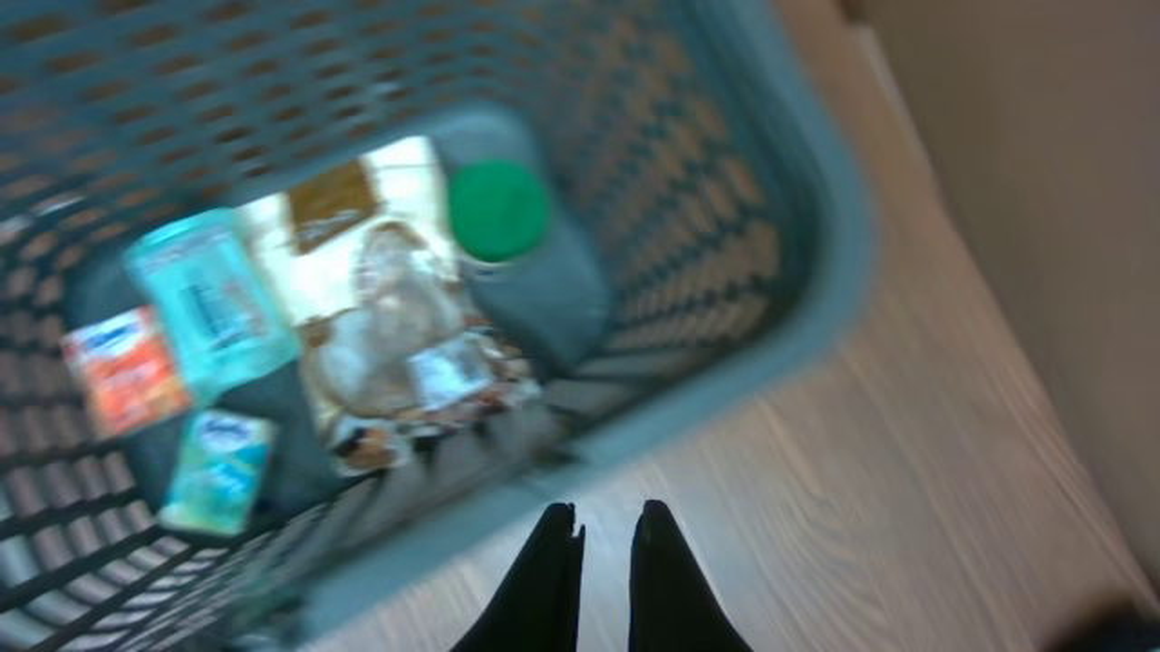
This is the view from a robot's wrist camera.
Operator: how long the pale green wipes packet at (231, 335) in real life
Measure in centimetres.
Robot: 12.2 cm
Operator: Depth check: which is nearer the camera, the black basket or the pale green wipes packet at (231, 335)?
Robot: The black basket
